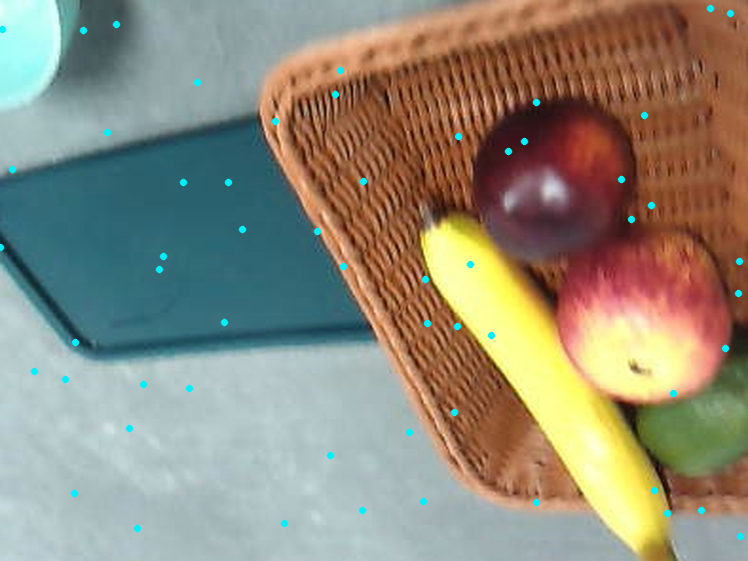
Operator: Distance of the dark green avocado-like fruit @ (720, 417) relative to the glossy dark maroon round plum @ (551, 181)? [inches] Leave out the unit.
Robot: 5.9
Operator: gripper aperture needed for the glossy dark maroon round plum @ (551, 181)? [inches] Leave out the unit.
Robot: 2.4
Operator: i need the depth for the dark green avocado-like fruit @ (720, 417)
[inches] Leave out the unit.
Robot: 15.1
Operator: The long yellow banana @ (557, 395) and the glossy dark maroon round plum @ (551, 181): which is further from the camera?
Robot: long yellow banana
